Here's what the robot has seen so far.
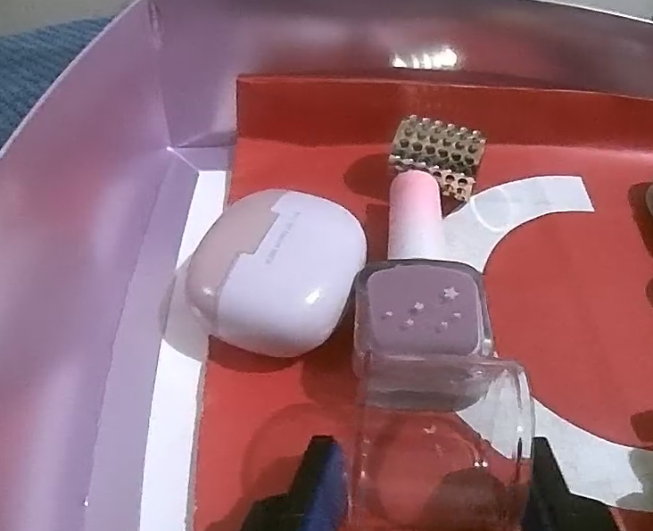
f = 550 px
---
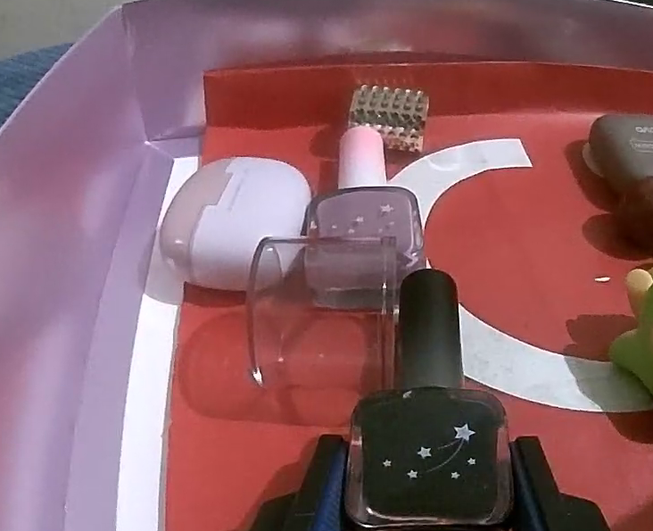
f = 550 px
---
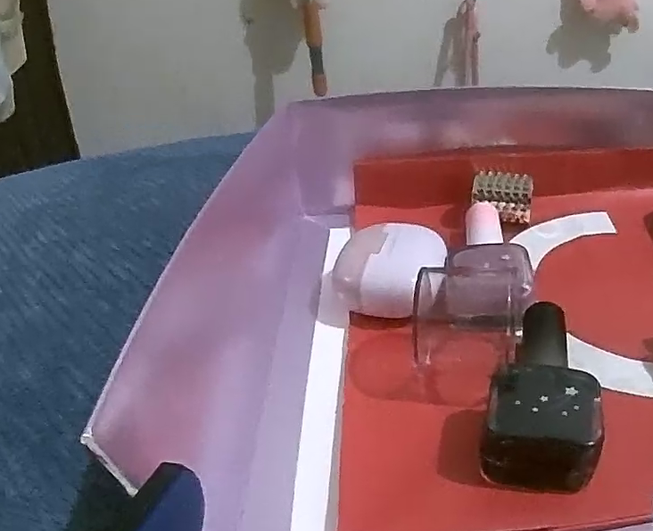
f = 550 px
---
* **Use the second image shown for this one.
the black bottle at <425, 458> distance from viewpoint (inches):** 4
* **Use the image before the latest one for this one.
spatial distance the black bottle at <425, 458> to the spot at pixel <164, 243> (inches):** 4
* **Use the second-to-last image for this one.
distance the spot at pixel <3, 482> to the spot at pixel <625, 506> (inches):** 6
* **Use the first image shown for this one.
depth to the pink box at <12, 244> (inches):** 4
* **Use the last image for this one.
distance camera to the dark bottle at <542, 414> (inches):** 5
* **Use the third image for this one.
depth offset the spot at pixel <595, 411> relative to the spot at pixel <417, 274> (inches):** -3
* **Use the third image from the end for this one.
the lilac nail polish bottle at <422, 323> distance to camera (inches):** 5
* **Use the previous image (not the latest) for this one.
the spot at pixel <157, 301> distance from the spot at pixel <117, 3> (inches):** 50
